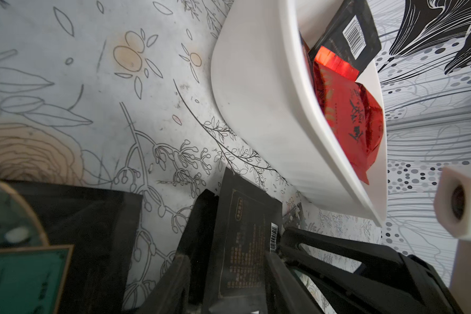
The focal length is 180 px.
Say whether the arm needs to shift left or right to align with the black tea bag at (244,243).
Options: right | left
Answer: right
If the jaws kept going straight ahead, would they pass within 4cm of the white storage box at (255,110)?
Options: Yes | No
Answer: No
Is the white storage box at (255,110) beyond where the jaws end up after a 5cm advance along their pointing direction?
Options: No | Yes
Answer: No
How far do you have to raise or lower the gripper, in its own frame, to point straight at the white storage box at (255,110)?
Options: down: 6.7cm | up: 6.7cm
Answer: up: 6.7cm
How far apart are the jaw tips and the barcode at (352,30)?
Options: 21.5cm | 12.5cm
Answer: 21.5cm
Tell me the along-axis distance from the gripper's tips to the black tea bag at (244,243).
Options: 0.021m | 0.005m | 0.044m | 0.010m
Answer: 0.021m
